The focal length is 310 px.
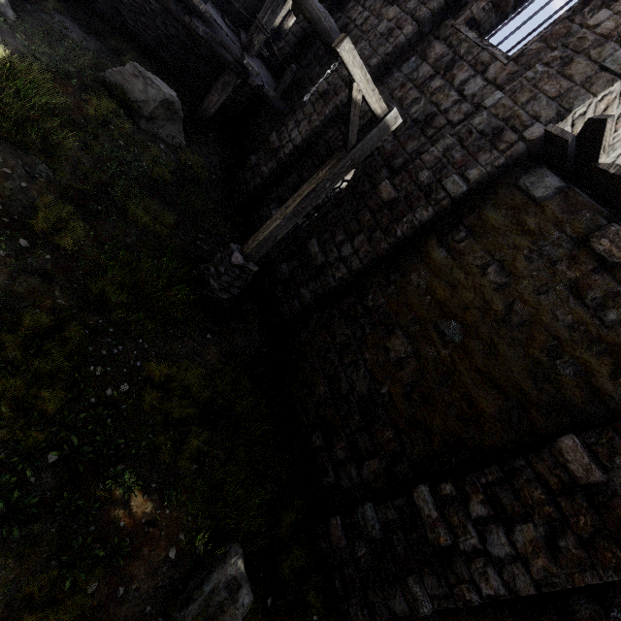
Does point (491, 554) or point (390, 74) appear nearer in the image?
point (491, 554)

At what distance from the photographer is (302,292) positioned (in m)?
7.05

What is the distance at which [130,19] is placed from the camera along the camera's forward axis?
9.22 m

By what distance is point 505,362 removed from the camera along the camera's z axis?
4.65m

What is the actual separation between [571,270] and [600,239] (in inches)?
20.1

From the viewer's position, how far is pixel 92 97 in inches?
248

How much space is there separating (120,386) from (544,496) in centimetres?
562

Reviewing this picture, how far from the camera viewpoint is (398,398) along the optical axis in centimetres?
545

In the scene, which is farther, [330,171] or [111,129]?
[111,129]

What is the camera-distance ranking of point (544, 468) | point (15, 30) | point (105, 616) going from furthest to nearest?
point (15, 30), point (544, 468), point (105, 616)

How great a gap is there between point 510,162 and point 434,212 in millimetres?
1401

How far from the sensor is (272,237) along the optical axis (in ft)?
19.3

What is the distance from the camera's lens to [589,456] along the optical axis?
362 centimetres

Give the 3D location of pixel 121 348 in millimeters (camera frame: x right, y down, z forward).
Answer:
(-2783, 565, 4578)

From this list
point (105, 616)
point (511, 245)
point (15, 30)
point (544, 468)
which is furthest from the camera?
point (15, 30)

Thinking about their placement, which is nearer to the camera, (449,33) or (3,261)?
(3,261)

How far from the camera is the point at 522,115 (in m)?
5.24

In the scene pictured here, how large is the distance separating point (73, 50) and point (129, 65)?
1.03 metres

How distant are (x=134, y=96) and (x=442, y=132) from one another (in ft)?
22.8

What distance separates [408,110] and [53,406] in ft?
27.9

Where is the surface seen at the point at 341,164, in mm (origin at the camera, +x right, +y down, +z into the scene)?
(511, -2442, 5191)

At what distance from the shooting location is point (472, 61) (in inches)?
256

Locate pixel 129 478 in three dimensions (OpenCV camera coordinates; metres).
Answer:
(-2.26, 2.10, 3.87)
